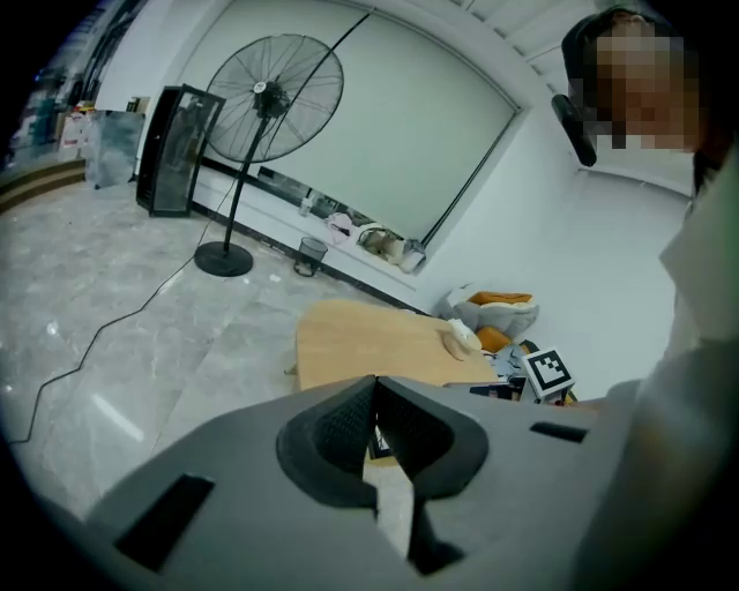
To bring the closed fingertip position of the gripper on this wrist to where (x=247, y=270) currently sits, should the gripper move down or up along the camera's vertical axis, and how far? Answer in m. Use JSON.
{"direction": "up", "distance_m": 0.198}

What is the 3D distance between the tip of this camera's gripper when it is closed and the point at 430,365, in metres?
0.50

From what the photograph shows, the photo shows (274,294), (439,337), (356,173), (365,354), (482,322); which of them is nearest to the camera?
(365,354)

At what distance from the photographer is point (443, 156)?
1251mm

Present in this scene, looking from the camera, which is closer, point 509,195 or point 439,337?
point 439,337

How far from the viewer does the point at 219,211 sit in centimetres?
117.0

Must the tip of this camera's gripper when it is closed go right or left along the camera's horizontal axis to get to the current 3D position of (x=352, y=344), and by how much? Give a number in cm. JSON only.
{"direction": "left", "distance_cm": 5.7}

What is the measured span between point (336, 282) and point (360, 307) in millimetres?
1019

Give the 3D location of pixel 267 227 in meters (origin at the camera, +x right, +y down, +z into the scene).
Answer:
(-0.884, -0.546, 1.294)

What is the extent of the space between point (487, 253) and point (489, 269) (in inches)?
7.27

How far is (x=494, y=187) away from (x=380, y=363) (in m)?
1.70

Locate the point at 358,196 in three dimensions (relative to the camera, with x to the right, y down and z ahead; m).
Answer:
(-0.119, -0.849, 1.427)

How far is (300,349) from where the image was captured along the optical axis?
0.34 meters

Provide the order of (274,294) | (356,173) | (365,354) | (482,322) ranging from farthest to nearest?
(356,173) > (482,322) > (274,294) > (365,354)

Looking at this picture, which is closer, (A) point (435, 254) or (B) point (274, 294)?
(B) point (274, 294)

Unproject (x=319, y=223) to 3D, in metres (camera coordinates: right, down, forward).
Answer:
(-0.454, -0.596, 1.409)

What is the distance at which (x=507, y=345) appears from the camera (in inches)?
44.22

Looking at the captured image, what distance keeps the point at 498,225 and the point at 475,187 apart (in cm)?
41.5

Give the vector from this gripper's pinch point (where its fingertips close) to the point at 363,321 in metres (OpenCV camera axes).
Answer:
(-0.035, 0.038, 0.427)

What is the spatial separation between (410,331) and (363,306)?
0.21 metres

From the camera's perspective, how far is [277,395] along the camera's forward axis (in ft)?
1.94

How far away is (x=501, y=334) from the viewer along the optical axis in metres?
1.13

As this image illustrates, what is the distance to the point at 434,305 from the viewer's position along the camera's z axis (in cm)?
179.2

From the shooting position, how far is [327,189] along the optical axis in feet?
4.48

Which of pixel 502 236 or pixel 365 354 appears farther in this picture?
pixel 502 236

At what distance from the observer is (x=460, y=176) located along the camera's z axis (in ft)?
4.42

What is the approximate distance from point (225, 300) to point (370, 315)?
31.27 inches
